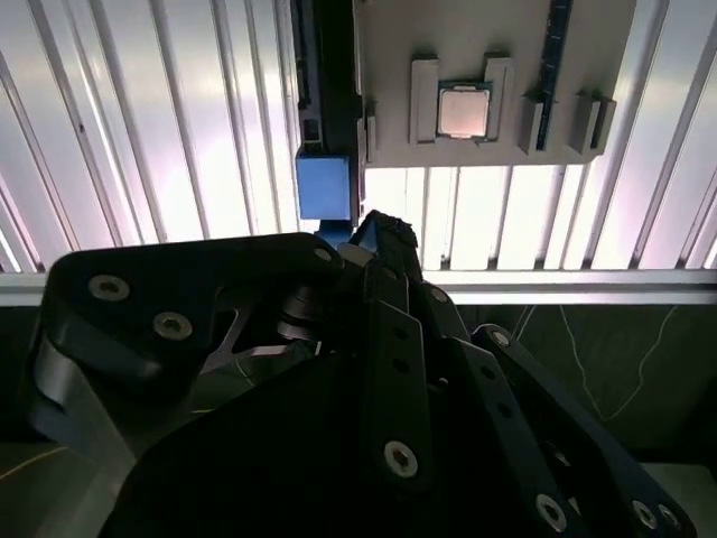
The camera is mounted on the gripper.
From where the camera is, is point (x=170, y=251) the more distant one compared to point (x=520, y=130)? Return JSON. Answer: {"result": false}
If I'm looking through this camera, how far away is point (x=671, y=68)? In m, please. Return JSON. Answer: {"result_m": 0.295}
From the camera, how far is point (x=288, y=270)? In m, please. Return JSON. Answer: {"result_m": 0.101}
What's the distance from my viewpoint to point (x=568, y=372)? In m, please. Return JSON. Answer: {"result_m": 1.531}
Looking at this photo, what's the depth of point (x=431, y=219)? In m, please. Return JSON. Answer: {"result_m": 0.360}
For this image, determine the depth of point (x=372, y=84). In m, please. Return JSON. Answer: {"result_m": 0.296}
